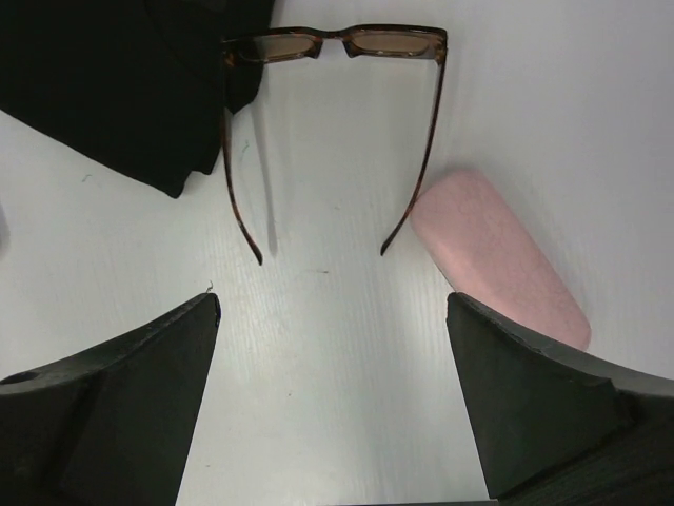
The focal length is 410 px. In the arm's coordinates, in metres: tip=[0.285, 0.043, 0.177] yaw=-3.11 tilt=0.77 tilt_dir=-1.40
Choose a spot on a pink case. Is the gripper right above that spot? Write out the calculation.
Pink case: pixel (476, 239)
Spot straight below the gripper: (362, 248)
Gap right in the image ≈ 0.076 m
Gap up in the image ≈ 0.011 m
Image right, in the arm's axes = (cos(yaw), sin(yaw)) = (cos(-3.11), sin(-3.11)) = (-1.000, -0.032)
Image up, in the arm's axes = (-sin(yaw), cos(yaw)) = (0.032, -1.000)
Move = gap right × image right + gap up × image up = 0.076 × (-1.000, -0.032) + 0.011 × (0.032, -1.000) = (-0.076, -0.013) m
Target = tip + move = (0.285, 0.043) + (-0.076, -0.013) = (0.209, 0.030) m
Distance to move = √((-0.076)² + (-0.013)²) = 0.077 m
Lined up (within 0.02 m)? 0.077 ≥ 0.02, so no
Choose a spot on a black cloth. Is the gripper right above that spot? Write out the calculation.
Black cloth: pixel (116, 78)
Spot straight below the gripper: (362, 248)
Gap right in the image ≈ -0.178 m
Gap up in the image ≈ 0.124 m
Image right, in the arm's axes = (cos(yaw), sin(yaw)) = (cos(-3.11), sin(-3.11)) = (-1.000, -0.032)
Image up, in the arm's axes = (-sin(yaw), cos(yaw)) = (0.032, -1.000)
Move = gap right × image right + gap up × image up = -0.178 × (-1.000, -0.032) + 0.124 × (0.032, -1.000) = (0.182, -0.118) m
Target = tip + move = (0.285, 0.043) + (0.182, -0.118) = (0.467, -0.075) m
Distance to move = √(0.182² + (-0.118)²) = 0.217 m
Lined up (within 0.02 m)? 0.217 ≥ 0.02, so no
